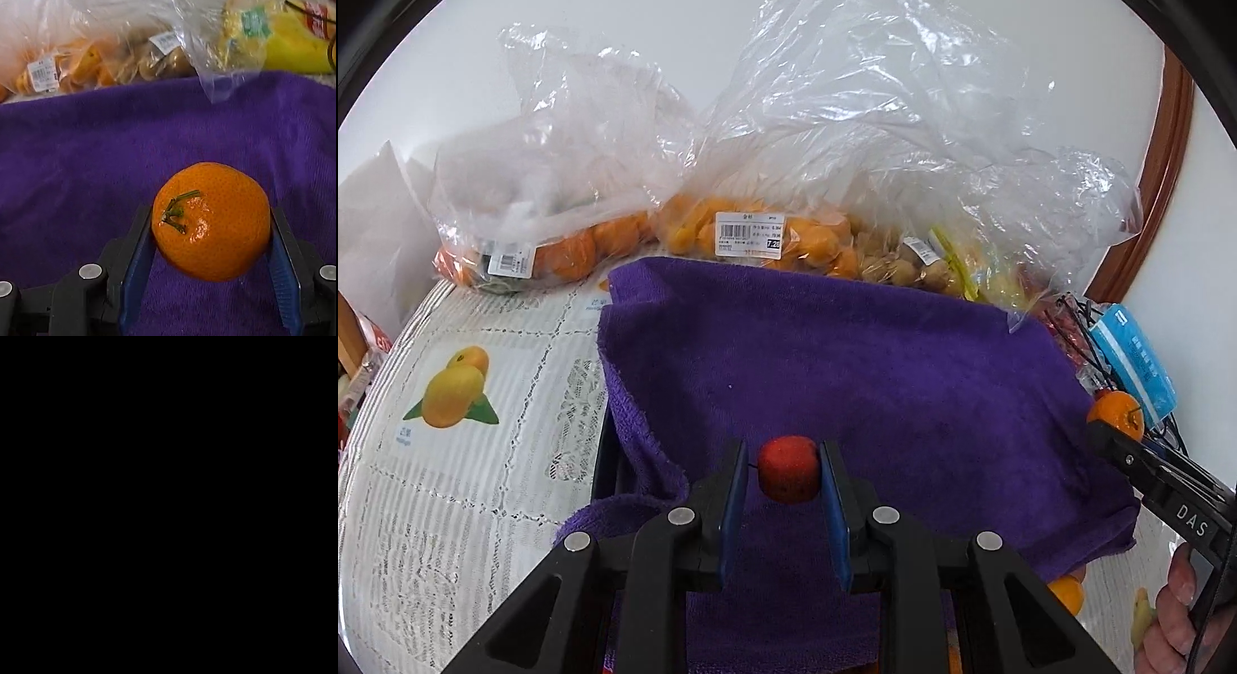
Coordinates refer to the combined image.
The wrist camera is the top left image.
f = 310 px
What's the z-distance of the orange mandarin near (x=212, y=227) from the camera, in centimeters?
9.0 cm
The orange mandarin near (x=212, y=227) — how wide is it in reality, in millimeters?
41 mm
